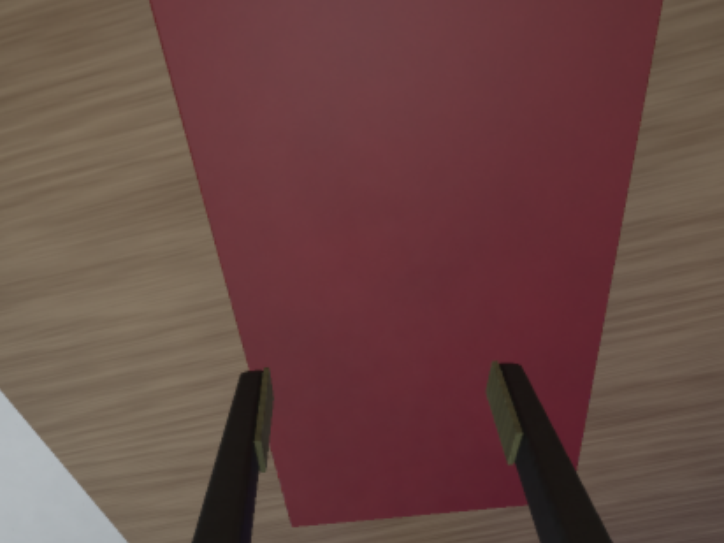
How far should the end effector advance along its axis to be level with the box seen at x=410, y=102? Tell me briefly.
Roughly 3.9 centimetres.
